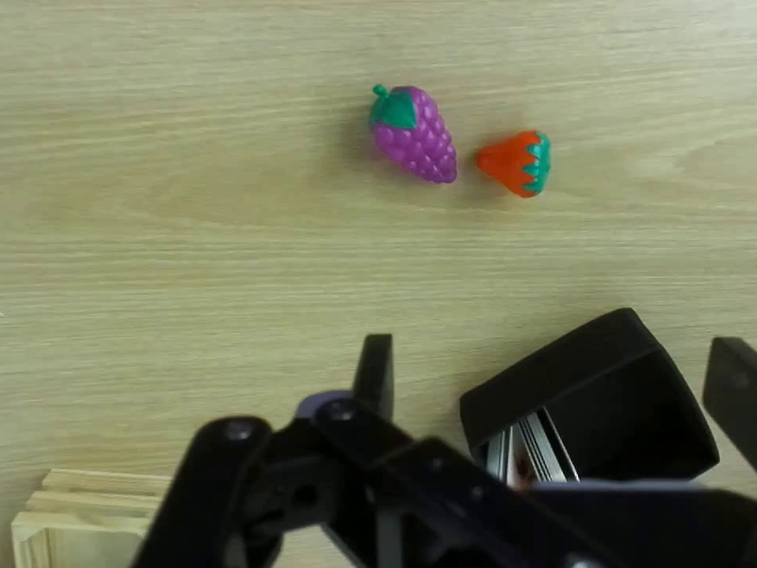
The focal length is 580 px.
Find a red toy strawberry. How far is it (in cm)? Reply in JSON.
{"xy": [517, 164], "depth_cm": 38.6}
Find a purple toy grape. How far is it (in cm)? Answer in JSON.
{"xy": [417, 138], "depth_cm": 36.8}
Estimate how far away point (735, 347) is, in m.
0.148
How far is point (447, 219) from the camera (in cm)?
43.4
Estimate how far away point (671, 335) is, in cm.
49.5
